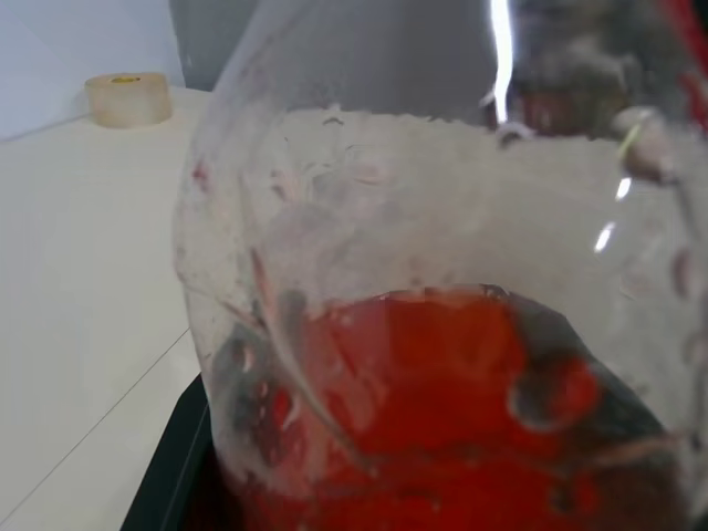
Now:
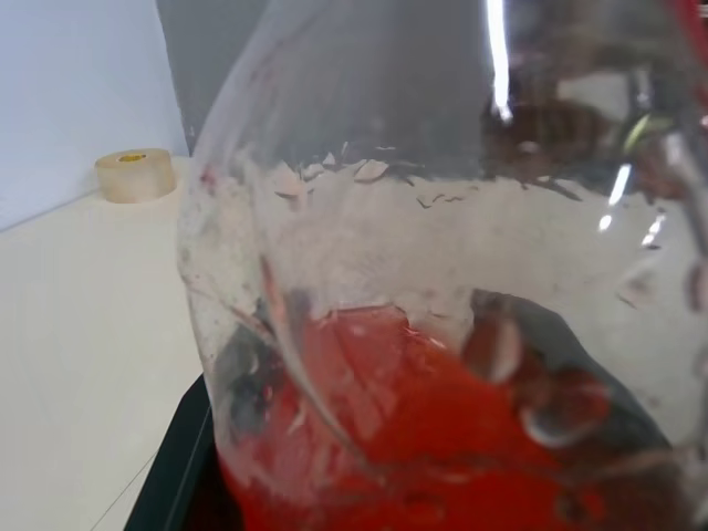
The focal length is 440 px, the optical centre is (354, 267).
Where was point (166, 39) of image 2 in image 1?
out of view
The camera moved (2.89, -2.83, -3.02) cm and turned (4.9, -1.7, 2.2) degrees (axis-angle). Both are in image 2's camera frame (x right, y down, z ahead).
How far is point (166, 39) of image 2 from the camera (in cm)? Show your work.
Same point in image 1: out of view, so can't triangulate
Depth by eye ≈ 82.7 cm
